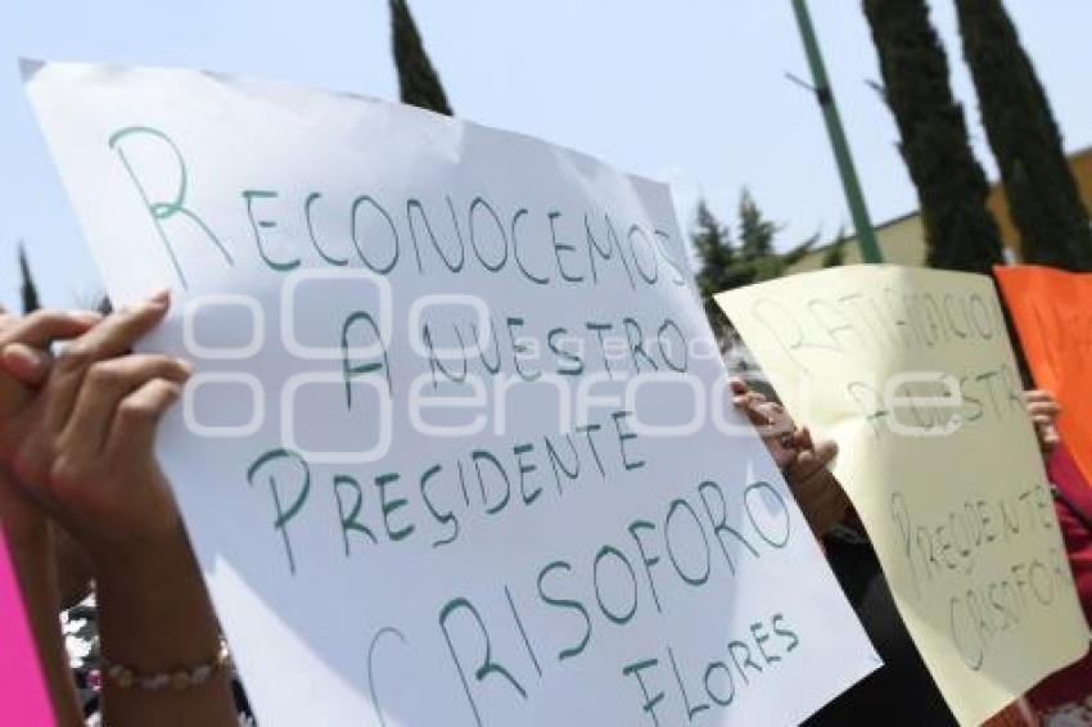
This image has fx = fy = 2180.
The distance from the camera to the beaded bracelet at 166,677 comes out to 116.6 cm.
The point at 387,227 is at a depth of 118.2 cm.
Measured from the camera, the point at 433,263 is 118.5 cm away.
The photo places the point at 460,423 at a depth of 118.0 cm.
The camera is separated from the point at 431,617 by 117.1 cm.
